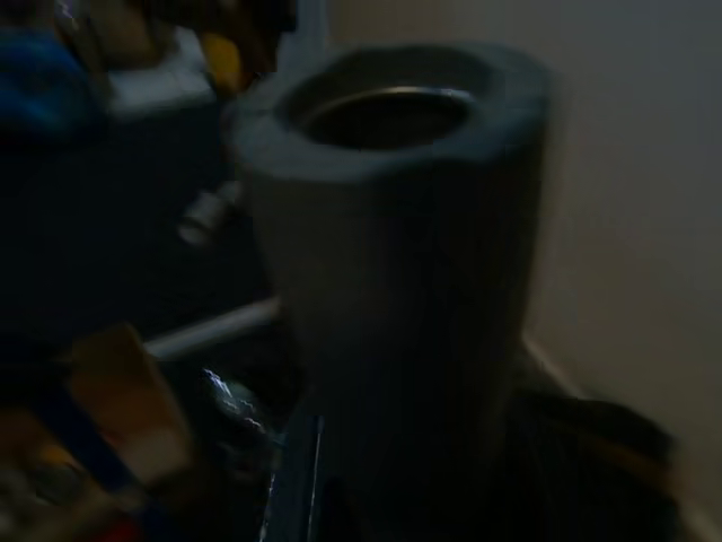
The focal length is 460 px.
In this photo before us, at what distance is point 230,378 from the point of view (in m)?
0.879

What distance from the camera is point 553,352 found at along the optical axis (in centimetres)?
81.7

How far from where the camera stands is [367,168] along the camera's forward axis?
0.160 feet

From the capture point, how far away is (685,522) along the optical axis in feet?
2.138

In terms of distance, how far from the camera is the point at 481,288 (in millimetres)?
59

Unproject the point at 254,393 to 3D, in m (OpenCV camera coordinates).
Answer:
(-0.200, 0.237, 0.866)

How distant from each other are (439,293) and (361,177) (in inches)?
0.73

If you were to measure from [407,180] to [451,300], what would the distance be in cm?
1.8

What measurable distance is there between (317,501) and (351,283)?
0.033 m

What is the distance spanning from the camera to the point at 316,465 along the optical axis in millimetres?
69

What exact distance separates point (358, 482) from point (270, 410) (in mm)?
833

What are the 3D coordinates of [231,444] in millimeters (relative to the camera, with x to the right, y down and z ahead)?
(-229, 314, 816)

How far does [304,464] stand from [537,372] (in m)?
0.867

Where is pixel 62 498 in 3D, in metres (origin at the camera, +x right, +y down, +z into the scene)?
(-0.508, 0.394, 0.784)

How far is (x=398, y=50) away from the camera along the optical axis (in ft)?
0.194

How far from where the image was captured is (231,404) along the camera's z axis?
0.841 m

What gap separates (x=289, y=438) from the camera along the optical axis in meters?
0.073
